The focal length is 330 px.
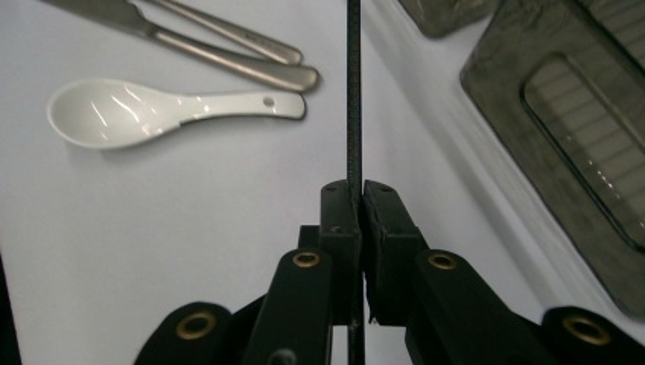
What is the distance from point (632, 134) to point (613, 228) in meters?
0.044

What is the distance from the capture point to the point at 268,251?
6.57 inches

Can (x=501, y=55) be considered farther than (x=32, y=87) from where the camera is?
No

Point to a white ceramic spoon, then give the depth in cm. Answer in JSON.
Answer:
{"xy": [152, 110], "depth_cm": 18.3}

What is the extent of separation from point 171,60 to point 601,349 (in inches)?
9.14

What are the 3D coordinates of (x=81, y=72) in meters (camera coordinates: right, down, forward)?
(-0.153, -0.070, 0.208)

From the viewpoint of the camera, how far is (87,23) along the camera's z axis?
22.0 centimetres

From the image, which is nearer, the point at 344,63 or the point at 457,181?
the point at 457,181

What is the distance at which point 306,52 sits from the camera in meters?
0.202

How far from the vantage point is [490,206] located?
168 millimetres

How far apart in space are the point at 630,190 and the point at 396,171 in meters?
0.093

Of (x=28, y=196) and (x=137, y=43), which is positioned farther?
(x=137, y=43)

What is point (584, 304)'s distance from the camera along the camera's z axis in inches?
5.99

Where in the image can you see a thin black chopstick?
(353, 92)

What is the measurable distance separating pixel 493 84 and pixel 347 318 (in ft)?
0.464

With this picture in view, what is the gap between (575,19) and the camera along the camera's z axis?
112mm

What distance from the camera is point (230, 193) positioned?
6.99 inches

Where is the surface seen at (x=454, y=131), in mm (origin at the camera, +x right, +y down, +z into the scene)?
(72, -28, 181)

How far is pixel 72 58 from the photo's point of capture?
0.696ft
